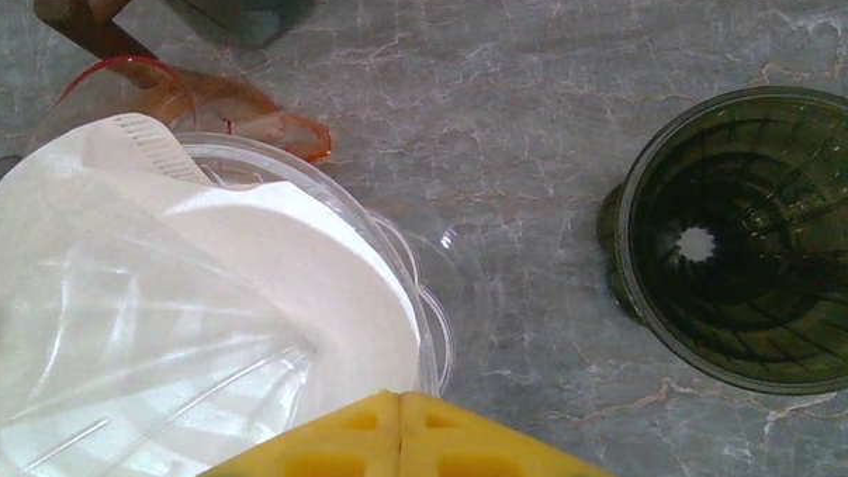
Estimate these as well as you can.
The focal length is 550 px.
The correct sideways move for the gripper to line up with the dark green dripper is to the right.
Horizontally in the image, the wooden handle is, relative to the dark green dripper, to the left.
The way the dark green dripper must go, vertically in the frame, to land at the wooden handle is up.
